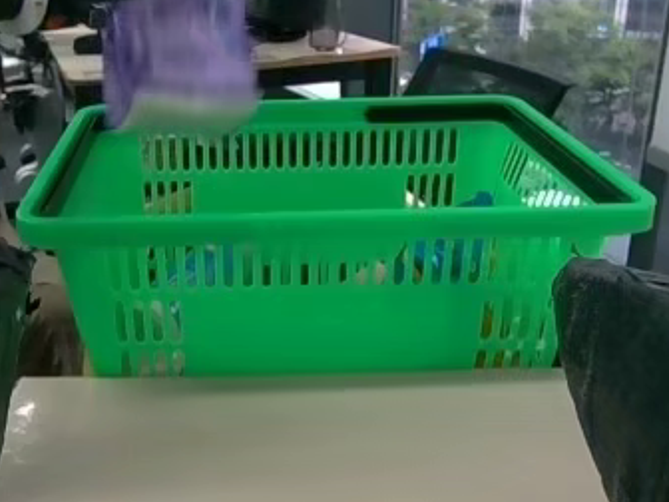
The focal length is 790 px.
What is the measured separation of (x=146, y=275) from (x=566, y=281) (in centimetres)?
41.0

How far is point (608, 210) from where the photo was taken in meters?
0.488

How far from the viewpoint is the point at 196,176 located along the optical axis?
0.709m

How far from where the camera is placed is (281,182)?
0.727 metres

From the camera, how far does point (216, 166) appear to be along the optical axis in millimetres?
710

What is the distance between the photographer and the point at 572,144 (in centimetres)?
59.2

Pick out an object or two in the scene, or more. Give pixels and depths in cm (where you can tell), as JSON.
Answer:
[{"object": "basket", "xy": [335, 194]}, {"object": "tissue pack", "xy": [178, 38], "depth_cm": 54.1}]

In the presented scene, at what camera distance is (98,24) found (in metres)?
0.504

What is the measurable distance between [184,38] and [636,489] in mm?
507

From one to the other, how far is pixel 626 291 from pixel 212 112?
0.527 metres

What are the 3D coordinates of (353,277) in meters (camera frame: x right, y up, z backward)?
(0.010, -0.017, -0.504)

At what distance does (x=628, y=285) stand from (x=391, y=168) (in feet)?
2.139

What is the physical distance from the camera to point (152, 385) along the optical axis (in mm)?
502

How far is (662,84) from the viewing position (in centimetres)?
102.8

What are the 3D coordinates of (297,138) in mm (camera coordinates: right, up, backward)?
(-35, 103, -713)
